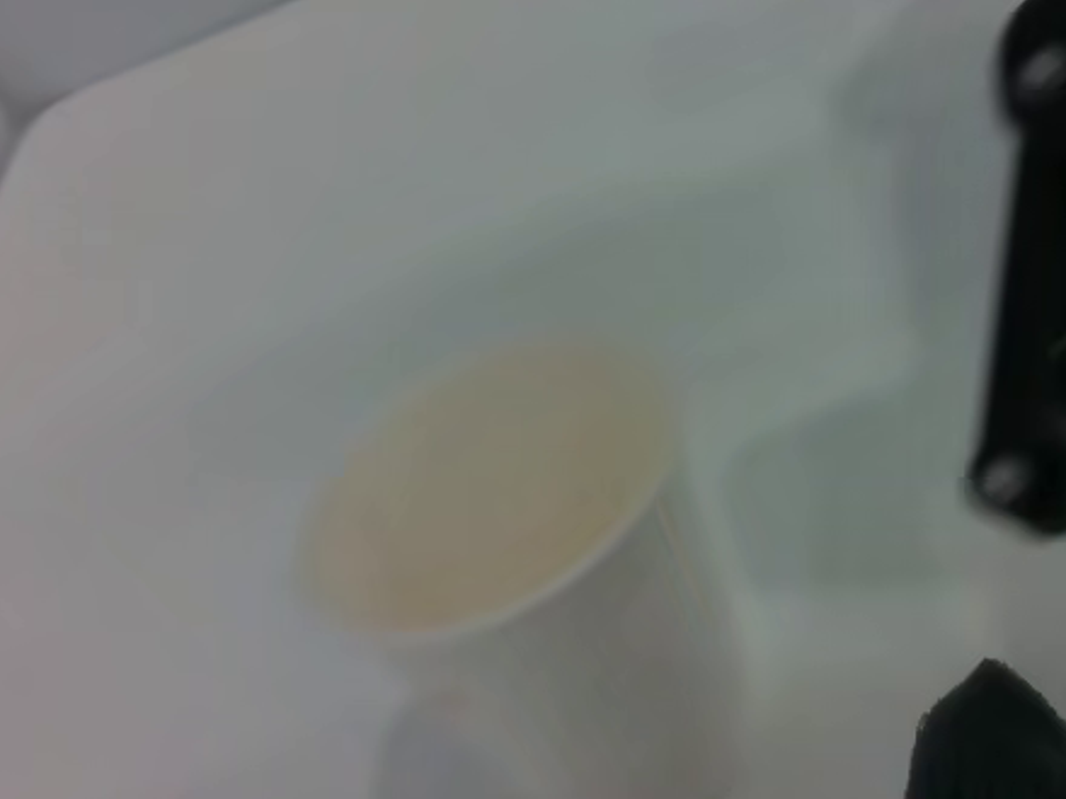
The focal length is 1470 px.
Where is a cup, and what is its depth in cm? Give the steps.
Location: (505, 536)
Edge pixels: (399, 404), (737, 727)
Apparent size = √((737 - 399)² + (727 - 404)²) = 468 px
Real size ≈ 9.2 cm
Depth = focal length × real size / apparent size = 1470 × 9.2 / 468 = 28.9 cm
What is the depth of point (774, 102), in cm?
46.2
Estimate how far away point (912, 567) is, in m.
0.32
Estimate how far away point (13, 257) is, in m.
0.59
